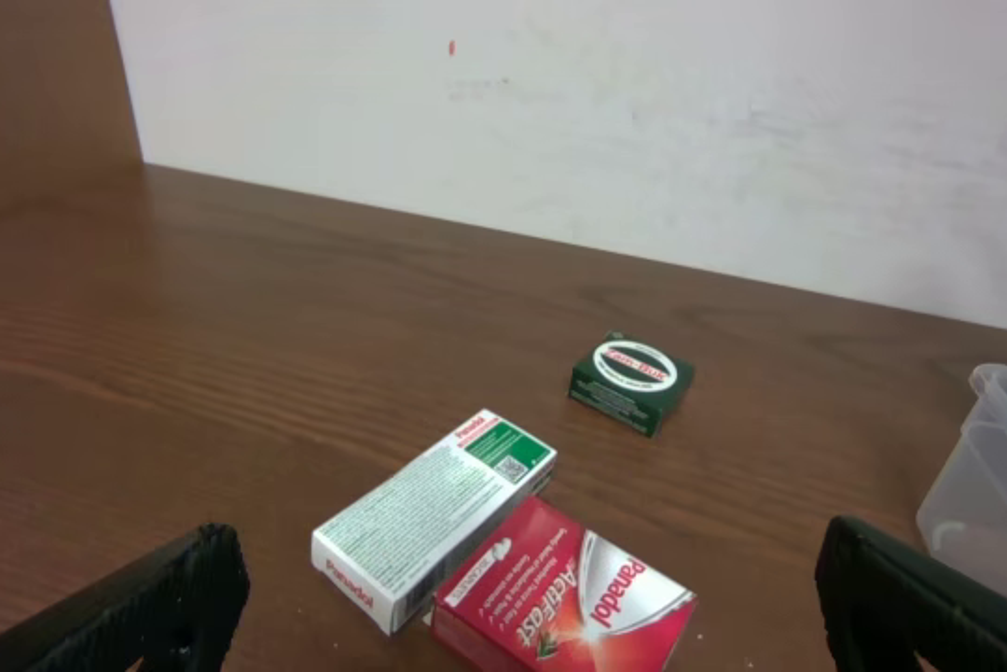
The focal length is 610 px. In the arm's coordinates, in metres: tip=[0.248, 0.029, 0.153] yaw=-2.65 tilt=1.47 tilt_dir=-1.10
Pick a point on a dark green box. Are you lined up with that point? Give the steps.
Dark green box: pixel (631, 381)
Spot straight below the gripper: below the picture
Error right in the picture ≈ 0.092 m
Error up in the picture ≈ 0.248 m
Picture right, in the arm's axes = (cos(yaw), sin(yaw)) = (cos(-2.65), sin(-2.65)) = (-0.882, -0.472)
Picture up, in the arm's axes = (-sin(yaw), cos(yaw)) = (0.472, -0.882)
Move = error right × picture right + error up × picture up = 0.092 × (-0.882, -0.472) + 0.248 × (0.472, -0.882) = (0.036, -0.262) m
New position = tip + move = (0.248, 0.029) + (0.036, -0.262) = (0.284, -0.233) m
Length of the move = √(0.036² + (-0.262)²) = 0.264 m
Lined up (within 0.02 m)? 0.264 ≥ 0.02, so no
